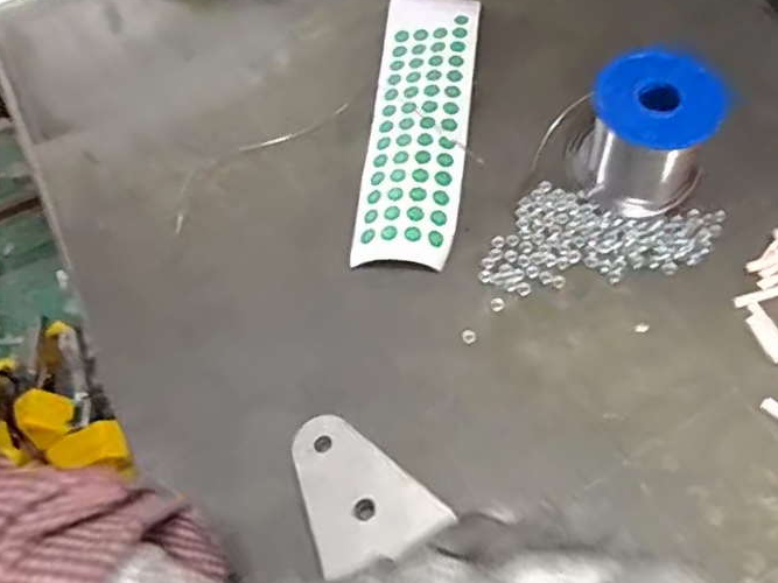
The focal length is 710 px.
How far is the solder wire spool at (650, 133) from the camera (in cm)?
39.0
